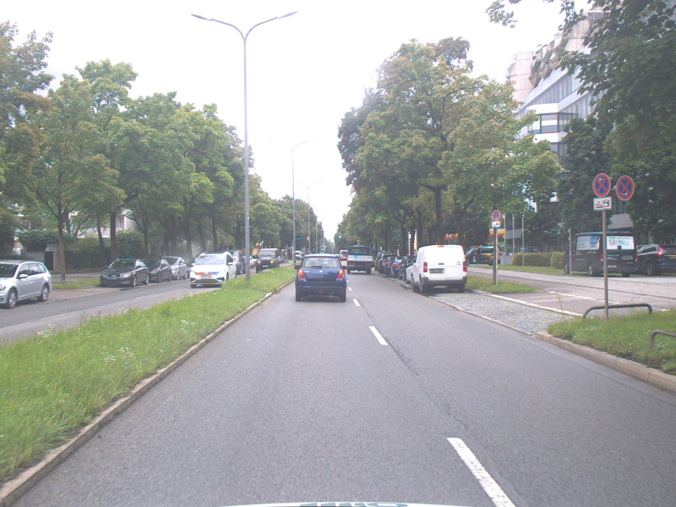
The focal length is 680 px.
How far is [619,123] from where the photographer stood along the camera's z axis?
466 inches

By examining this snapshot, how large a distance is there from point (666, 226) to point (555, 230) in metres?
25.6

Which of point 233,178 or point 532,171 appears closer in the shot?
point 532,171

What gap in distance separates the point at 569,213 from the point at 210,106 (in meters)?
31.1

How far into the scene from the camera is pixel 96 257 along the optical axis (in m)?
57.7

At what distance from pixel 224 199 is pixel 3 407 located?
68893 millimetres

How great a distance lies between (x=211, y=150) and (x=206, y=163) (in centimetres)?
349

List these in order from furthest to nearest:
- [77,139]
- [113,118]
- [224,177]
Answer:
[224,177]
[113,118]
[77,139]

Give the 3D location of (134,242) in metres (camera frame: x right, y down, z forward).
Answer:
(-21.54, -1.14, 71.62)

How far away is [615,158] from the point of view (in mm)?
12401

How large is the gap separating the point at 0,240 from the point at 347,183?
23794 mm

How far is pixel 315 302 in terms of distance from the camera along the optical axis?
21662 millimetres

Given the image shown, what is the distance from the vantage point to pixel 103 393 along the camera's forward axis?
20.4 ft

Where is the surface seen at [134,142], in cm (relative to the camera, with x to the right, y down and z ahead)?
(-1199, -627, 3993)

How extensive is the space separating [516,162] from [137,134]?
21.3 meters

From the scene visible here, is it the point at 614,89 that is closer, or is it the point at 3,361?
the point at 3,361

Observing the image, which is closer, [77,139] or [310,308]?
[310,308]

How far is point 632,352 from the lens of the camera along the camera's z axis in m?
9.84

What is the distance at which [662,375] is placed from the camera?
27.9ft

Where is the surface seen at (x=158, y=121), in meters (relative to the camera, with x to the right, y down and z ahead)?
(-10.75, -7.49, 40.43)

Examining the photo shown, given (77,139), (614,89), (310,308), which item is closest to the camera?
(614,89)

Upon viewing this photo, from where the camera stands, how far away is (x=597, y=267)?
117 feet

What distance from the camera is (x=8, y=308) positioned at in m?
22.1
